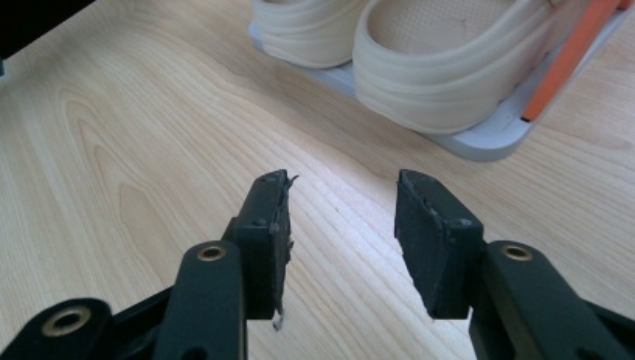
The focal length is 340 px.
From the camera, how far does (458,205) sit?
0.081 meters

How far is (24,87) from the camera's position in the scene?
0.365m

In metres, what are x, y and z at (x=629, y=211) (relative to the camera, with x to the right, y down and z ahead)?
(0.150, 0.015, 0.162)

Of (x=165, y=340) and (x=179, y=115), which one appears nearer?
(x=165, y=340)

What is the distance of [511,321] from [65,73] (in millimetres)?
451

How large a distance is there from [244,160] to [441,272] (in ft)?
0.596

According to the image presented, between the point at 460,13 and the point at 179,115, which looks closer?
the point at 460,13

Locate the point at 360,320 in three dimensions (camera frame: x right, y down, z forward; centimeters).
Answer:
(2.1, 6.9, 16.5)

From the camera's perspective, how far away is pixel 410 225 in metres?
0.094

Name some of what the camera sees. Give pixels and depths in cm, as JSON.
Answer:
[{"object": "clogs", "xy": [444, 58], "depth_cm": 15.4}]

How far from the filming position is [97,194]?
254mm

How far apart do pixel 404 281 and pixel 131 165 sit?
0.720ft

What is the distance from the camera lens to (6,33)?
0.424 meters

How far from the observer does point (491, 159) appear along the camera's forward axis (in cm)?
18.9

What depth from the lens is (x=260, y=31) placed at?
0.236 meters

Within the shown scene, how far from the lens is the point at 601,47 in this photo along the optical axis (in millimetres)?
214

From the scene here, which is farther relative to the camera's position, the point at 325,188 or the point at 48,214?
the point at 48,214

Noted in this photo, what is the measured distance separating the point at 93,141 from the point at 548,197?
0.335 meters
